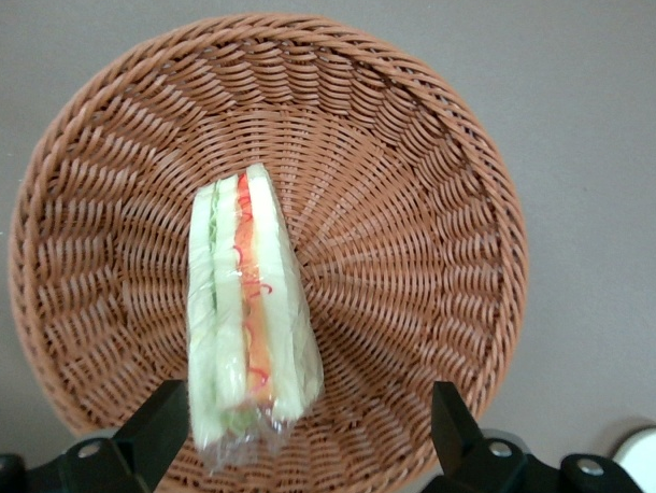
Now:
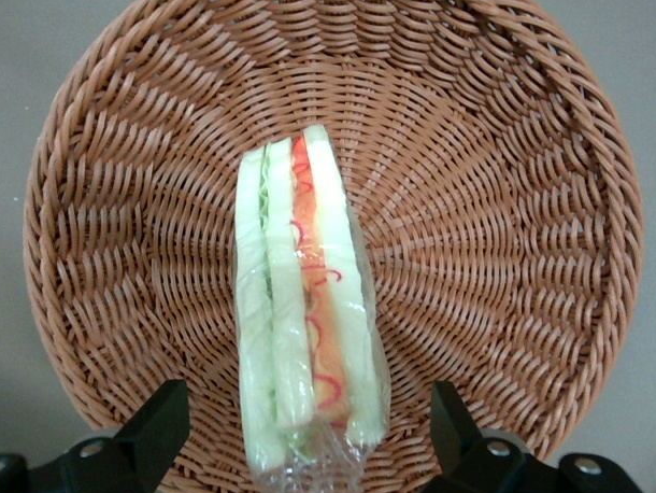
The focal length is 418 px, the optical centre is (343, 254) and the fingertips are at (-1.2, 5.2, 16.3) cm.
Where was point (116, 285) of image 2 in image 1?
[91, 305]
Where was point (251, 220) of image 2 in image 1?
[201, 245]
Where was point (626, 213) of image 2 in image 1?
[512, 229]
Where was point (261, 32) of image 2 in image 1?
[209, 89]
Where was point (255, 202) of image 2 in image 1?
[205, 231]
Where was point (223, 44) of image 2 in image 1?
[177, 99]
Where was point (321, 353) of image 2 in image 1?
[253, 350]
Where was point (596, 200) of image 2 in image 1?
[489, 219]
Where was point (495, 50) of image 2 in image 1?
[399, 100]
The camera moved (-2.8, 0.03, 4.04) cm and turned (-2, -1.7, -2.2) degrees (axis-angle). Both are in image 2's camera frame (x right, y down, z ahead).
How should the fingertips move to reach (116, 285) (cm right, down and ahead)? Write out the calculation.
In image 1: (91, 305)
Lens distortion: small
With the camera's turn undone = (91, 305) rotated by (2, 1.7, 2.2) degrees = (107, 280)
Disparity in x = 107 - 116 = -9 px, too small to triangulate
Depth by eye ~ 23.1 cm
Right of the camera = (x - centre x) * depth / focal length = (116 - 343) * 23.1 / 418 = -12.5 cm
Down from the camera = (y - centre y) * depth / focal length = (285 - 254) * 23.1 / 418 = 1.7 cm
From the fingertips = (right, down, depth) - fingertips = (-12.5, 1.7, 23.1) - (-1.2, 5.2, 16.3) = (-11.3, -3.5, 6.8) cm
If I closed now, would that point be between the fingertips? no
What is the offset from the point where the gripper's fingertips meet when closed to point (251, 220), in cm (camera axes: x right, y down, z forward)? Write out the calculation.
In image 1: (201, 245)
Lens distortion: small
With the camera's turn undone = (201, 245) rotated by (2, 1.7, 2.2) degrees = (215, 225)
Disparity in x = 215 - 251 = -36 px
Pixels from centre = 215 - 343 = -128 px
Depth = (focal length * move right - pixels from centre * move ahead) / disparity = (418 * (-2.8) - (-128) * 4.04) / (-36) = (-1170.4 - (-517.12)) / (-36) = -653.28 / (-36) = 18.1 cm
Right of the camera = (x - centre x) * depth / focal length = (251 - 343) * 18.1 / 418 = -4.0 cm
Down from the camera = (y - centre y) * depth / focal length = (220 - 254) * 18.1 / 418 = -1.5 cm
From the fingertips = (right, down, depth) - fingertips = (-4.0, -1.5, 18.1) - (-1.2, 5.2, 16.3) = (-2.8, -6.7, 1.8) cm
If I closed now, would that point be between the fingertips? no
